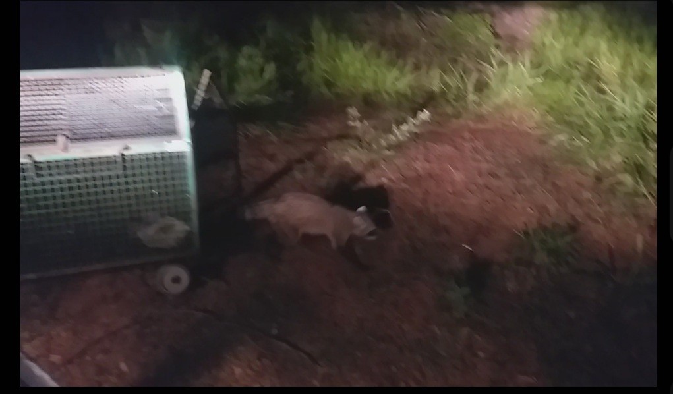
<question>The wire cage trap — how wide is it in reality? Write numbers in words.</question>
<answer>Eighty-five centimetres</answer>
